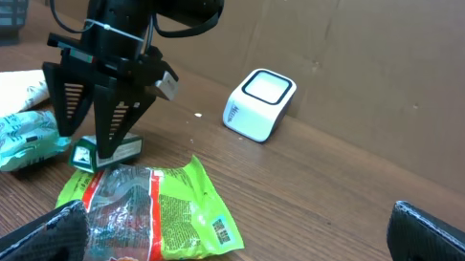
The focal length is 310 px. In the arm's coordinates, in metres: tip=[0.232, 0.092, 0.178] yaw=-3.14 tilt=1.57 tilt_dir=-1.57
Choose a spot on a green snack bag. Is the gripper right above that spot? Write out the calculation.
Green snack bag: pixel (159, 215)
Spot straight below the gripper: below the image
Offset right in the image ≈ -0.034 m
Offset up in the image ≈ 0.148 m
Image right, in the arm's axes = (cos(yaw), sin(yaw)) = (cos(-3.14), sin(-3.14)) = (-1.000, -0.002)
Image up, in the arm's axes = (-sin(yaw), cos(yaw)) = (0.002, -1.000)
Move = offset right × image right + offset up × image up = -0.034 × (-1.000, -0.002) + 0.148 × (0.002, -1.000) = (0.034, -0.148) m
Target = tip + move = (0.232, 0.092) + (0.034, -0.148) = (0.266, -0.056) m
Length of the move = √(0.034² + (-0.148)²) = 0.152 m
Lined up (within 0.02 m)? 0.152 ≥ 0.02, so no
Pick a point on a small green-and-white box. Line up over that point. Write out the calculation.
Small green-and-white box: pixel (87, 161)
Spot straight below the gripper: below the image
Offset right in the image ≈ -0.117 m
Offset up in the image ≈ 0.183 m
Image right, in the arm's axes = (cos(yaw), sin(yaw)) = (cos(-3.14), sin(-3.14)) = (-1.000, -0.002)
Image up, in the arm's axes = (-sin(yaw), cos(yaw)) = (0.002, -1.000)
Move = offset right × image right + offset up × image up = -0.117 × (-1.000, -0.002) + 0.183 × (0.002, -1.000) = (0.117, -0.183) m
Target = tip + move = (0.232, 0.092) + (0.117, -0.183) = (0.349, -0.091) m
Length of the move = √(0.117² + (-0.183)²) = 0.217 m
Lined up already (within 0.02 m)? 0.217 ≥ 0.02, so no
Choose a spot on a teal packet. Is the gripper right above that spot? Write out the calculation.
Teal packet: pixel (27, 141)
Spot straight below the gripper: below the image
Offset right in the image ≈ -0.180 m
Offset up in the image ≈ 0.191 m
Image right, in the arm's axes = (cos(yaw), sin(yaw)) = (cos(-3.14), sin(-3.14)) = (-1.000, -0.002)
Image up, in the arm's axes = (-sin(yaw), cos(yaw)) = (0.002, -1.000)
Move = offset right × image right + offset up × image up = -0.180 × (-1.000, -0.002) + 0.191 × (0.002, -1.000) = (0.180, -0.191) m
Target = tip + move = (0.232, 0.092) + (0.180, -0.191) = (0.412, -0.099) m
Length of the move = √(0.180² + (-0.191)²) = 0.262 m
Lined up (within 0.02 m)? 0.262 ≥ 0.02, so no
